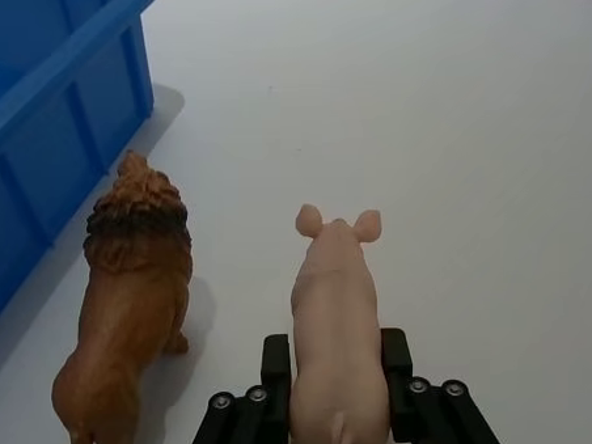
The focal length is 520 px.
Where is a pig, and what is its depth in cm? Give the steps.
Position in the image: (334, 311)
Edges: (294, 330), (379, 330)
Apparent size = 379 − 294 = 85 px
Real size ≈ 2.6 cm
Depth = focal length × real size ÷ apparent size = 520 × 2.6 ÷ 85 = 15.9 cm
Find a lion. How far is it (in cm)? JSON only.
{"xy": [132, 297], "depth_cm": 15.5}
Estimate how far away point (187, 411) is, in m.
0.184
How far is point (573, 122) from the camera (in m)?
0.314
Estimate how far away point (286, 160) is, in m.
0.273
